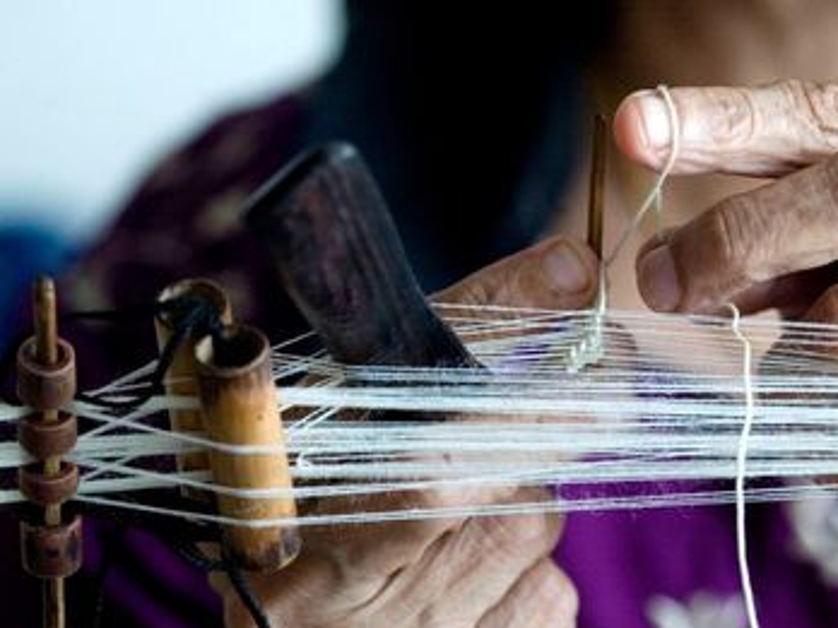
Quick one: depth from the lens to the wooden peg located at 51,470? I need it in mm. 530 millimeters.
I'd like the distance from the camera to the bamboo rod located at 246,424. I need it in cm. 51.7 centimeters.
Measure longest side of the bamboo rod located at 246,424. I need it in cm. 5.2 centimeters.
